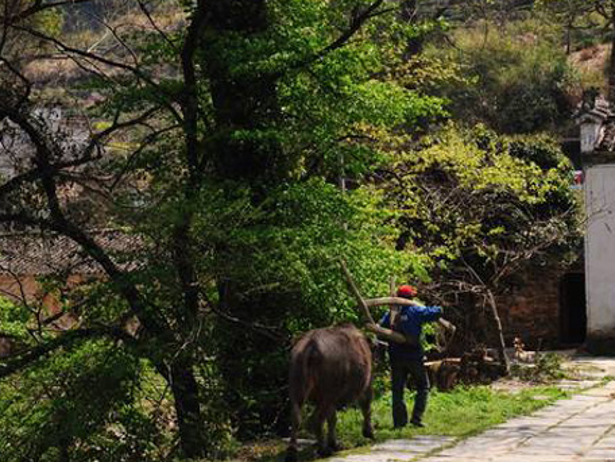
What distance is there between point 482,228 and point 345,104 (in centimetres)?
1172

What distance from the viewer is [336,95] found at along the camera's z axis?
13.6 m

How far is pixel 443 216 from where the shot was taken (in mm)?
21028

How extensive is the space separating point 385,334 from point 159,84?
3.42m

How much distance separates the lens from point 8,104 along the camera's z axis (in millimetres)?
14103

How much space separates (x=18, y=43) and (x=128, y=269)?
5.80m

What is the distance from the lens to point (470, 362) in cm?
2005

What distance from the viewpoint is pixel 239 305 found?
13354 mm

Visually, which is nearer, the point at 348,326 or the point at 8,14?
the point at 348,326

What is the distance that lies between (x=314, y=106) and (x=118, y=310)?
2888mm

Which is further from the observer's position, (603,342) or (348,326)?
(603,342)

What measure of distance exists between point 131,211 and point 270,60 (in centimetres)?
199

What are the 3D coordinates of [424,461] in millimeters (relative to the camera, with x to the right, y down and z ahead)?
(1011, 1992, 11536)

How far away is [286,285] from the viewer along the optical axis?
506 inches

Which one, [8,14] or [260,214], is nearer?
[260,214]

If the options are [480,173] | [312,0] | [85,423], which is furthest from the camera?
[480,173]

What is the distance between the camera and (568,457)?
38.8 ft

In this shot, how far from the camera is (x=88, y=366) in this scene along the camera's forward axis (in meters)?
12.6

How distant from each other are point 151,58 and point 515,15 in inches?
1513

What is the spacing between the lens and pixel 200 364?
12.7 metres

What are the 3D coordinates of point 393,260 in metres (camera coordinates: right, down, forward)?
(0.89, 0.30, 13.87)

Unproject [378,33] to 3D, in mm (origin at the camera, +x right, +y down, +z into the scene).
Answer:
(869, -2424, 16317)

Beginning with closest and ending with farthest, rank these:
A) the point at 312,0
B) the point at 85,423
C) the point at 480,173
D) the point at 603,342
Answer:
the point at 85,423 → the point at 312,0 → the point at 480,173 → the point at 603,342
